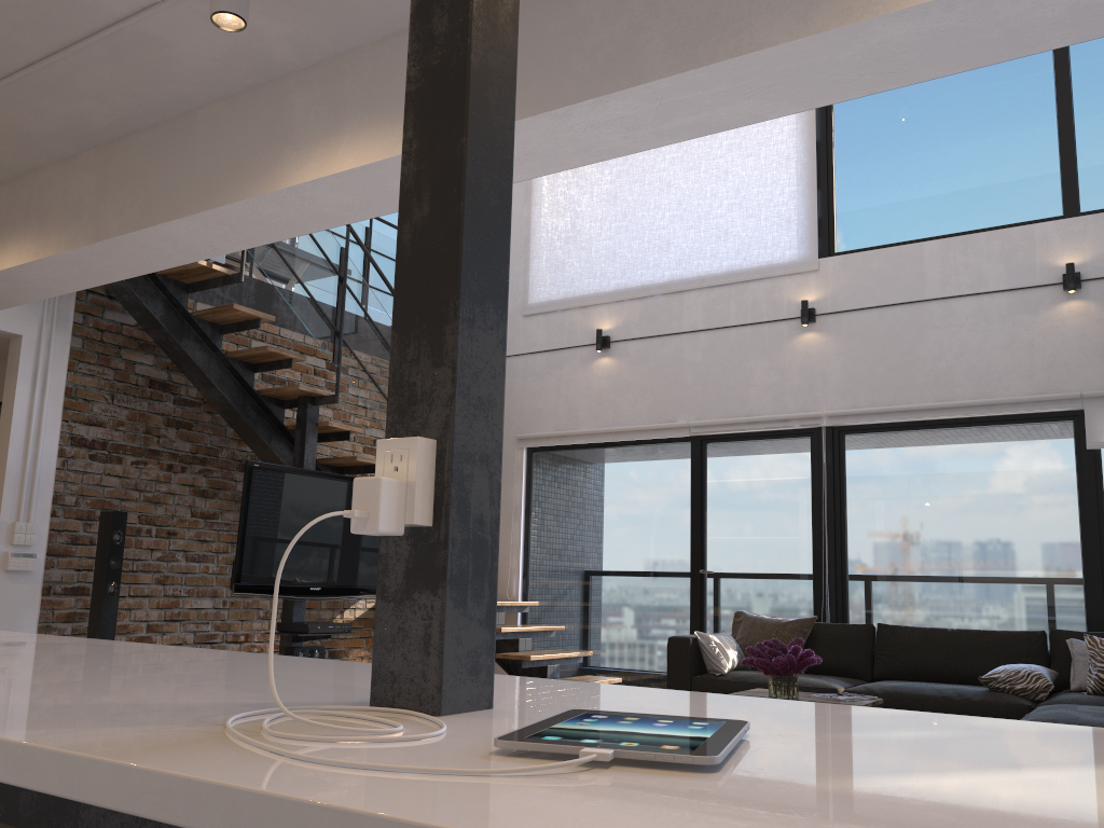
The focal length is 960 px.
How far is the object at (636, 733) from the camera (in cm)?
86.4
